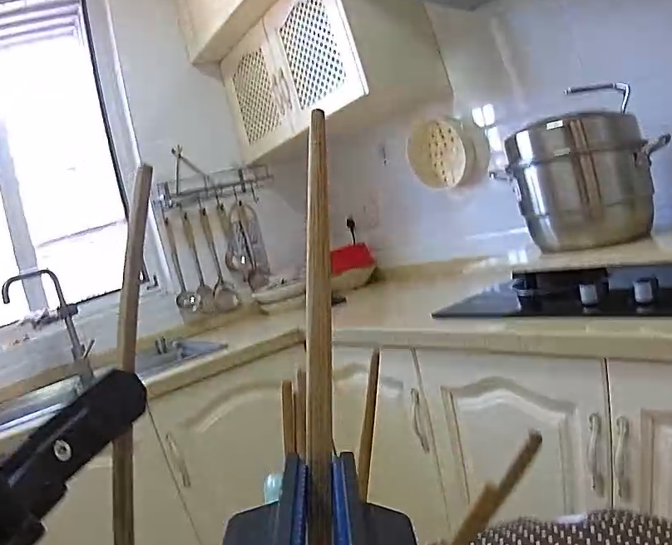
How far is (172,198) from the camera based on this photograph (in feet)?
5.56

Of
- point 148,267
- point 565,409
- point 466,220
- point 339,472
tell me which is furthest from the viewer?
point 148,267

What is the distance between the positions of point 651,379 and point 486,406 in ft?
1.06

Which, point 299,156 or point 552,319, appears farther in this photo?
point 299,156

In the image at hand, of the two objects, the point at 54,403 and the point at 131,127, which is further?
the point at 131,127

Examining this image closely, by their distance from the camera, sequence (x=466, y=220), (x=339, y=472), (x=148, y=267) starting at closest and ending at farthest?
(x=339, y=472) < (x=466, y=220) < (x=148, y=267)

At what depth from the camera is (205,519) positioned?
1101 mm

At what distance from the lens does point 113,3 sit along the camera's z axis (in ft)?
5.34

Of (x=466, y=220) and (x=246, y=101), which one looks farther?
(x=246, y=101)

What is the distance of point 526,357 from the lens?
0.75 meters

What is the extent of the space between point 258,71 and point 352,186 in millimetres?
548

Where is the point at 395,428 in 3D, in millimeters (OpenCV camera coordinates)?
(131, 335, 1076)

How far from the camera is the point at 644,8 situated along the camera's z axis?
2.919 feet

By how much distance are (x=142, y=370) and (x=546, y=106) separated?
1259mm

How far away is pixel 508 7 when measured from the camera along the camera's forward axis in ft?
3.89

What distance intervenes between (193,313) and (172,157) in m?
0.56

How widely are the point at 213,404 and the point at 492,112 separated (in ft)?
3.46

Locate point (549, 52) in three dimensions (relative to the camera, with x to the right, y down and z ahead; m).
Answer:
(0.532, -0.568, 1.137)

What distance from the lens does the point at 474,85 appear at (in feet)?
4.45

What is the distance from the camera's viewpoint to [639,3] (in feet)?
2.94

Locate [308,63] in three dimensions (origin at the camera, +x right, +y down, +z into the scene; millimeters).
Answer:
(-74, -614, 1418)

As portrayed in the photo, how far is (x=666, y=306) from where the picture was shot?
63.2 centimetres

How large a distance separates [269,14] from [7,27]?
102.9cm
